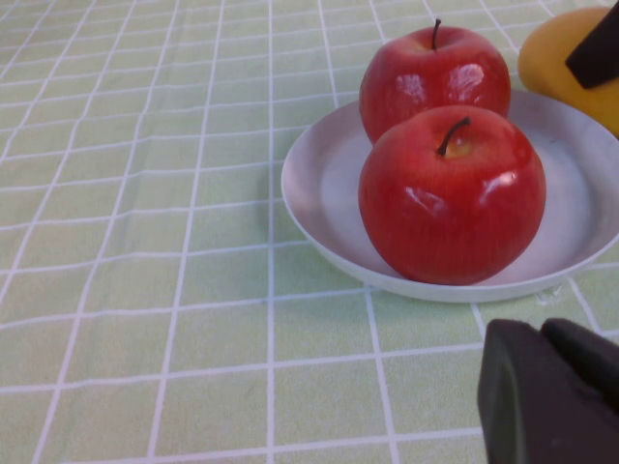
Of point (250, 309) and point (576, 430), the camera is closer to point (576, 430).
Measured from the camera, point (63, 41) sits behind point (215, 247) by 9 in.
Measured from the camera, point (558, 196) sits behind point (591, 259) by 2 in.
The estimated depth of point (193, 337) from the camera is 11 in.
